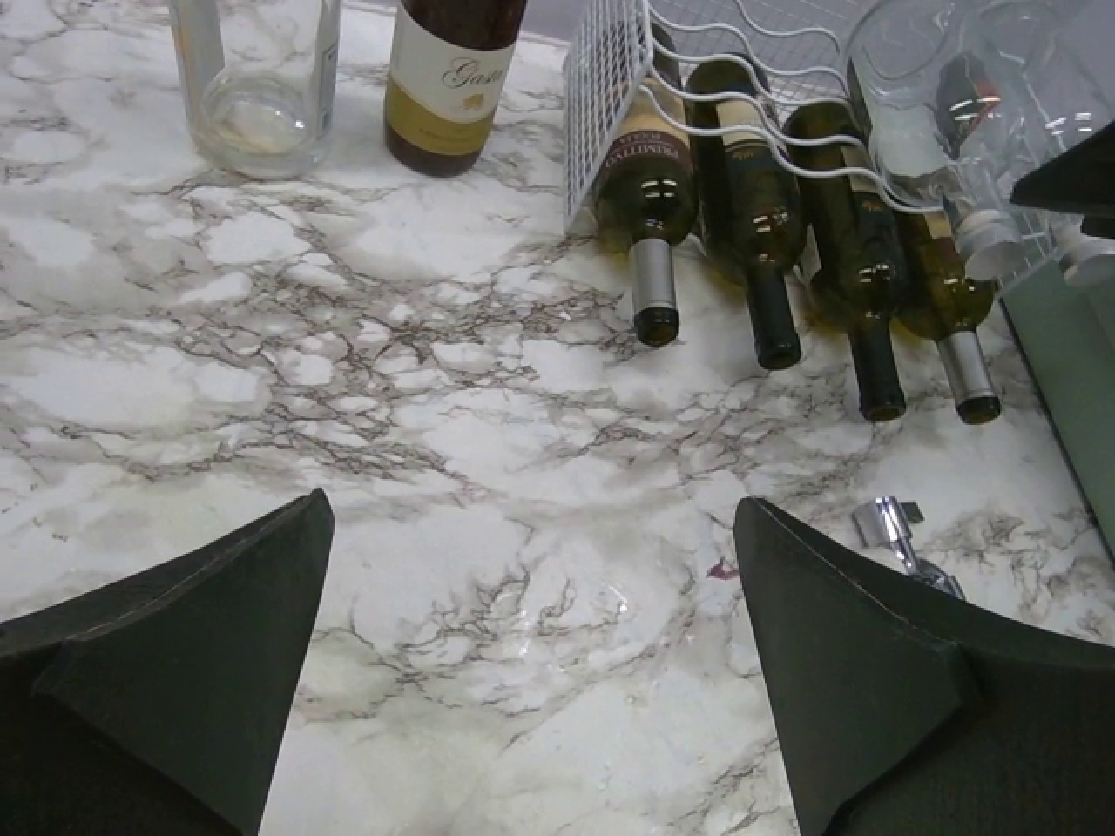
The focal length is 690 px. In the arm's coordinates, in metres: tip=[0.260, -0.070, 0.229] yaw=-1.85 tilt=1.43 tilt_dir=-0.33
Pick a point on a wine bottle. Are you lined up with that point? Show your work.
Wine bottle: at (753, 230)
Spot straight below the gripper: (401, 690)
Offset right in the picture ≈ 0.202 m
Offset up in the picture ≈ 0.312 m
Picture right, in the arm's axes = (cos(yaw), sin(yaw)) = (cos(-1.85), sin(-1.85)) = (-0.276, -0.961)
Picture up, in the arm's axes = (-sin(yaw), cos(yaw)) = (0.961, -0.276)
Move = offset right × picture right + offset up × picture up = 0.202 × (-0.276, -0.961) + 0.312 × (0.961, -0.276) = (0.244, -0.280) m
New position = tip + move = (0.260, -0.070) + (0.244, -0.280) = (0.504, -0.350) m
Length of the move = √(0.244² + (-0.280)²) = 0.371 m
Lined up (within 0.02 m)? 0.371 ≥ 0.02, so no
